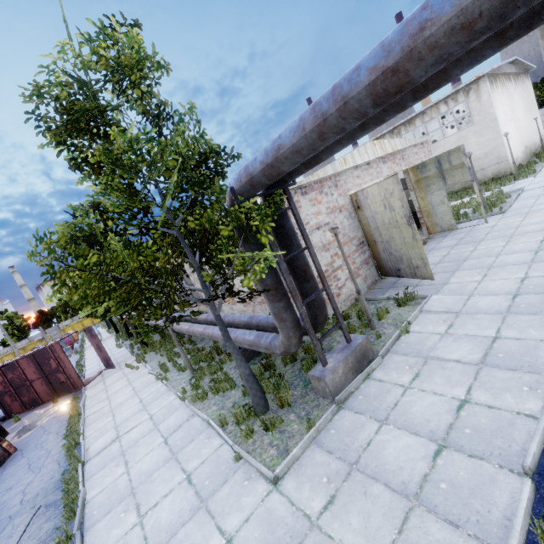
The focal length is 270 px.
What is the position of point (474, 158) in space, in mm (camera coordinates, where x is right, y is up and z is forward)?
(17037, 9537, 22859)

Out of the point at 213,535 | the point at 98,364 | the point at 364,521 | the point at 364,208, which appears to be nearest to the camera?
the point at 364,521

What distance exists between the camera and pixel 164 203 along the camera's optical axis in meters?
5.29

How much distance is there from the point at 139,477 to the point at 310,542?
470 centimetres

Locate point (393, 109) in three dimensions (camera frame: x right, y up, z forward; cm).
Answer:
(174, 232, 388)

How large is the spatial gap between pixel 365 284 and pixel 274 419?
7102 millimetres

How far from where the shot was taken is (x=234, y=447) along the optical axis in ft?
19.1

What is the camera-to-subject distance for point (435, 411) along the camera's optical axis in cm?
475

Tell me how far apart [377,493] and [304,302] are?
11.5 feet

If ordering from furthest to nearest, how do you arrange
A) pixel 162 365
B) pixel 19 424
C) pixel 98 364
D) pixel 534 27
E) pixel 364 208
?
pixel 98 364, pixel 19 424, pixel 162 365, pixel 364 208, pixel 534 27

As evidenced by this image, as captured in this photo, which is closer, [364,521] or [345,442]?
[364,521]

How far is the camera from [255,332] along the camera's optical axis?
8500 mm

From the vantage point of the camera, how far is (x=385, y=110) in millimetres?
3928

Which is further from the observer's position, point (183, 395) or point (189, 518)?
point (183, 395)

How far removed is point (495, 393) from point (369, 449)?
7.66 ft

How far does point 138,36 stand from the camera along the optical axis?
5.09m

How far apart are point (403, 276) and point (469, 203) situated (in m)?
11.9

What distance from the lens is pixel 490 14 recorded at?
2.18m

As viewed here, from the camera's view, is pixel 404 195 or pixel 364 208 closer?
pixel 404 195

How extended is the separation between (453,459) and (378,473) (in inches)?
42.5

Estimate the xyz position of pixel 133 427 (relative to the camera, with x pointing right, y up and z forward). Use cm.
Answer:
(-447, -504, 880)

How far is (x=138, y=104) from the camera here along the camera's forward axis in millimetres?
6117

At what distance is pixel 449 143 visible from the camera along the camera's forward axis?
77.8 feet
